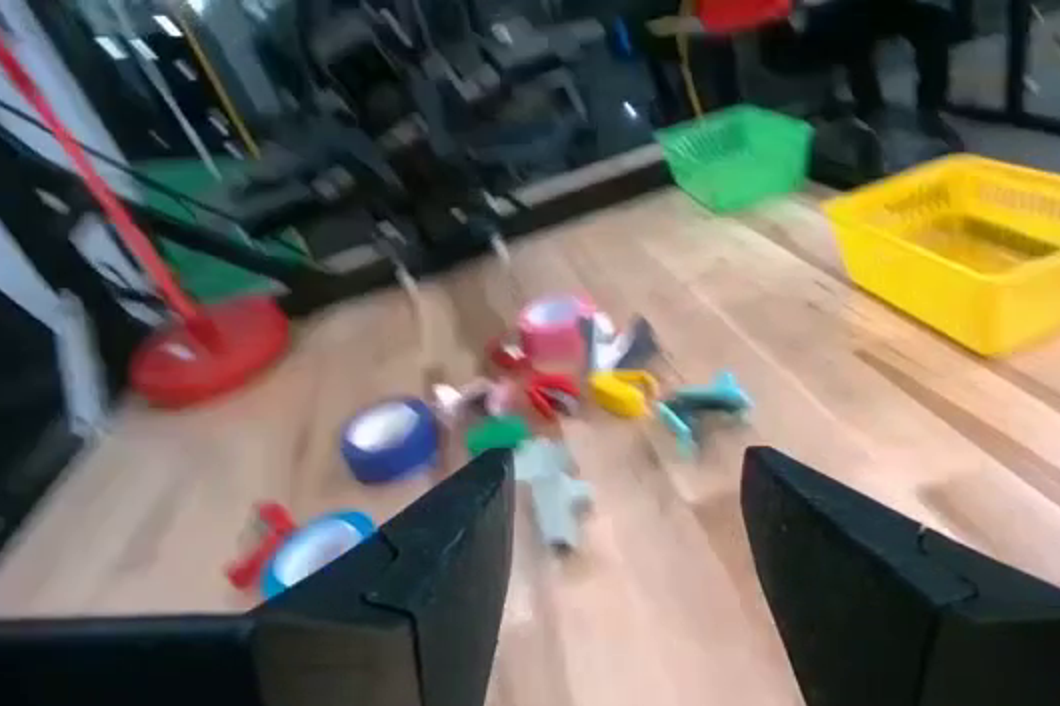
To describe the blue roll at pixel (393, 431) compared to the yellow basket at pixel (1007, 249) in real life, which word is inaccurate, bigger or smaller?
Bigger.
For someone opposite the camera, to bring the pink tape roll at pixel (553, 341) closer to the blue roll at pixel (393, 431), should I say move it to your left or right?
Right.
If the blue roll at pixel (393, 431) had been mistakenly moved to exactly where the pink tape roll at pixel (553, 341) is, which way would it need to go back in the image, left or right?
Left.
